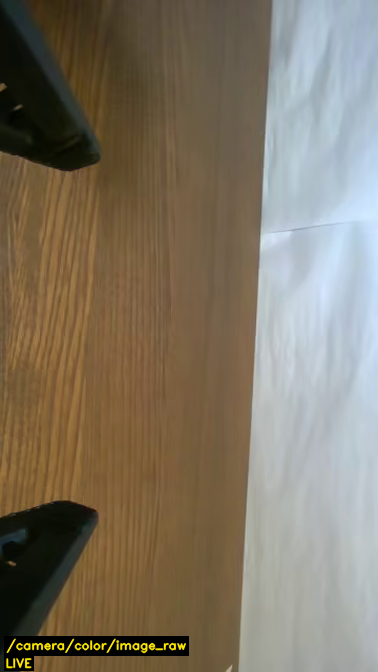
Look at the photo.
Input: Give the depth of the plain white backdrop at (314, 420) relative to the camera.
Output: 56.6 cm
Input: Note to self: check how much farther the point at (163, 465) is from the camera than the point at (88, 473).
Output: 9.5 cm
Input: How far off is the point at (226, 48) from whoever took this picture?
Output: 52.4 cm
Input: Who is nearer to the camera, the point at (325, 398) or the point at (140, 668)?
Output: the point at (140, 668)
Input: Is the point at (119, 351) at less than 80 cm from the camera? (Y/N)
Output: Y
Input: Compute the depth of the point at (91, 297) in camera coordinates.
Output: 31.8 cm
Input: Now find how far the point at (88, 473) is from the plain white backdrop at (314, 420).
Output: 39.1 cm
